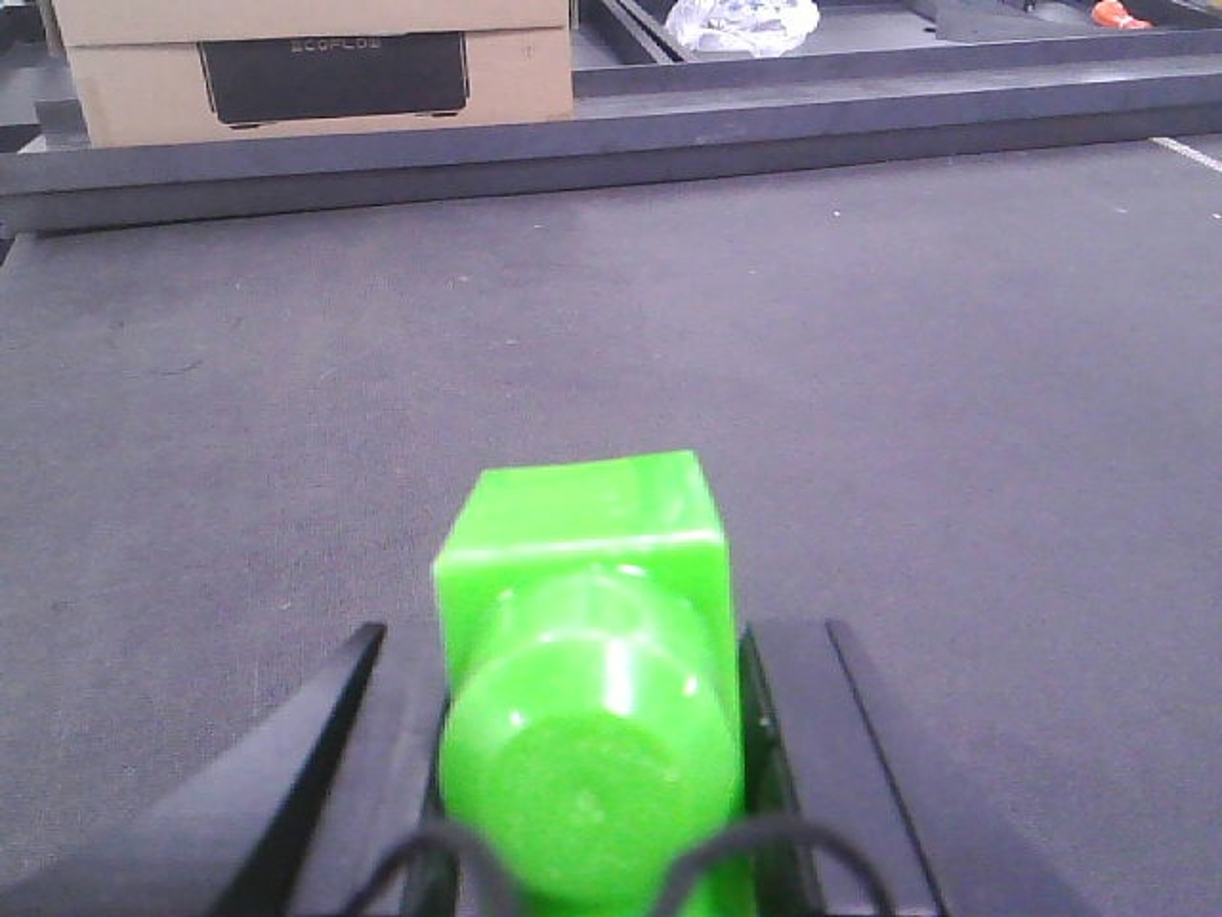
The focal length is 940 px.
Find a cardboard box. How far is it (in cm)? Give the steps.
Pixel: (167, 71)
Opposite edges: (73, 73), (569, 73)
Size in pixels = 569 − 73 = 496 px
Physical size ≈ 46.3 cm
Distance = focal length × physical size ÷ size in pixels = 940 × 46.3 ÷ 496 = 87.7 cm
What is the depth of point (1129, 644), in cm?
53.0
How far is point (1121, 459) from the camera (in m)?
0.667
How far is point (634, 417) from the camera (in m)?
0.700
